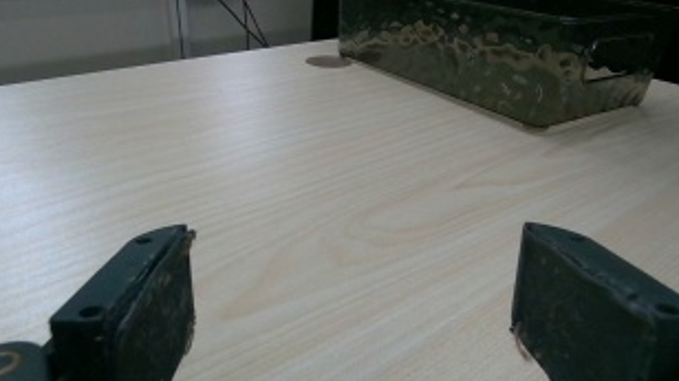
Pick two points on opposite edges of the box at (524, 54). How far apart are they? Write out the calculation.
Real size ≈ 28.0 cm
Opposite edges: (340, 26), (654, 74)
Size in the image = √((654 - 340)² + (74 - 26)²) = 318 px
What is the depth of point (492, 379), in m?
0.163
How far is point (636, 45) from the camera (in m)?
0.354
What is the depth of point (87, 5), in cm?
131.3
